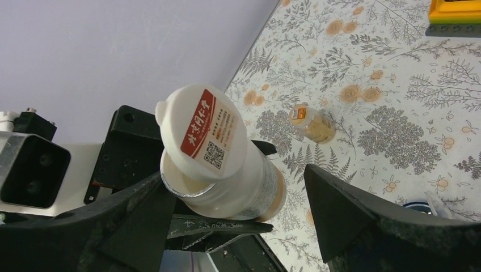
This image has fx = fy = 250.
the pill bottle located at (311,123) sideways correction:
right: 117 mm
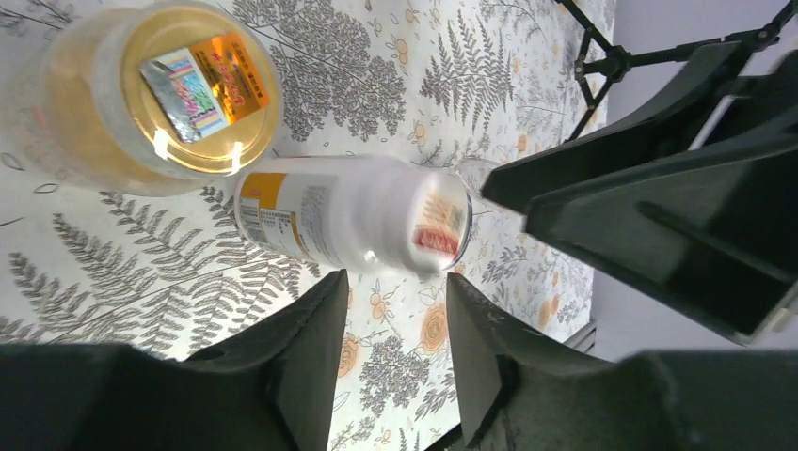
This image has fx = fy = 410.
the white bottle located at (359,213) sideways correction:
left: 13 mm
